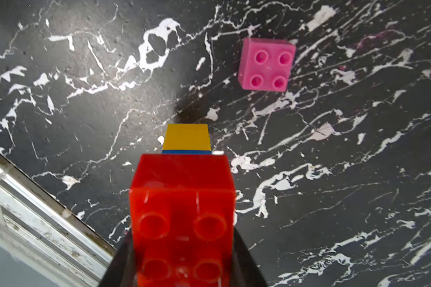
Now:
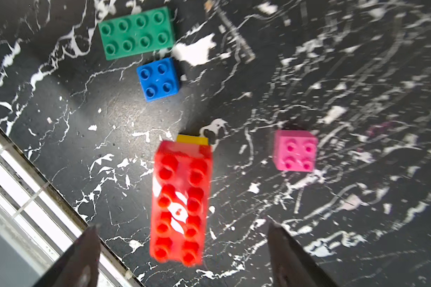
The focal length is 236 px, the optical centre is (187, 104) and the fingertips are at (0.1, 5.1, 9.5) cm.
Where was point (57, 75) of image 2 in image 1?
out of view
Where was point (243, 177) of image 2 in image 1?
[200, 100]
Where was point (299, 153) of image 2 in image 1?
[272, 67]
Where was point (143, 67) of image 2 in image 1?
out of view
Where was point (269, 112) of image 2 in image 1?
[238, 12]
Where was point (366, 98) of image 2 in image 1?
out of view
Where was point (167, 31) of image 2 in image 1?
out of view
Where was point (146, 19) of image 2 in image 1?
out of view
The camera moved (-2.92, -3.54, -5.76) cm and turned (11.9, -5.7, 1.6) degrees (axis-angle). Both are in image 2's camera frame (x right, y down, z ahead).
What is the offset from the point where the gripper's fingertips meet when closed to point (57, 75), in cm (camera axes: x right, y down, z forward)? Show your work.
Same point in image 1: out of view, so can't triangulate
Depth ≈ 24.5 cm
Right of the camera ≈ -13.5 cm
Down from the camera ≈ -2.8 cm
From the fingertips = (right, down, depth) - fingertips = (-13.5, -2.8, 24.5) - (0.1, 5.1, 9.5) = (-13.6, -7.9, 15.0) cm
Is that point where the fingertips would close? no
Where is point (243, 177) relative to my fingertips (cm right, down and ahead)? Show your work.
Same point in image 1: (200, 100)
Lens distortion: small, but non-square pixels can throw off triangulation
Depth ≈ 25.3 cm
Right of the camera ≈ 6.1 cm
Down from the camera ≈ 7.2 cm
From the fingertips = (right, down, depth) - fingertips = (6.1, 7.2, 25.3) - (0.1, 5.1, 9.5) = (6.0, 2.1, 15.8) cm
Is that point where the fingertips would close? no
